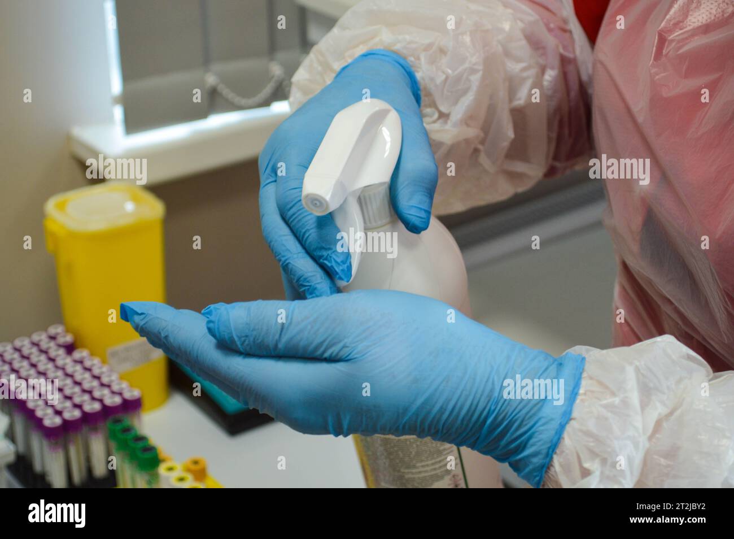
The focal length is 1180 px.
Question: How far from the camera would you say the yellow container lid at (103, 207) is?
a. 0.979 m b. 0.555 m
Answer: a.

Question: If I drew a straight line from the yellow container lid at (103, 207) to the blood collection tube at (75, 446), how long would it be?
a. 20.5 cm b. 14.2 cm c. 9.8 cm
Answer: a.

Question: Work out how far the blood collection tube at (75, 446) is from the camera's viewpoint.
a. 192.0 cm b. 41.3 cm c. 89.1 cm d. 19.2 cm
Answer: c.

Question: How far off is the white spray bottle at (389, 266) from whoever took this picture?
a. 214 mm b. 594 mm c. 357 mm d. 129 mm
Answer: b.

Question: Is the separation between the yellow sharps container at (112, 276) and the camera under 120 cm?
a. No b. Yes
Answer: b.

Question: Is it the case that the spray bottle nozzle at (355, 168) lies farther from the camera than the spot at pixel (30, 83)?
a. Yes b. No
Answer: b.

